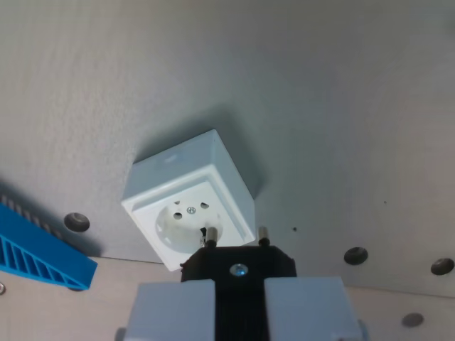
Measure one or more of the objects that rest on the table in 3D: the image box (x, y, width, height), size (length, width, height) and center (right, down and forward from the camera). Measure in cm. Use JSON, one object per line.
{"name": "white power socket", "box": [122, 130, 134, 141], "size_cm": [6.1, 5.9, 5.0], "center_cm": [-2.1, 1.6, 27.6]}

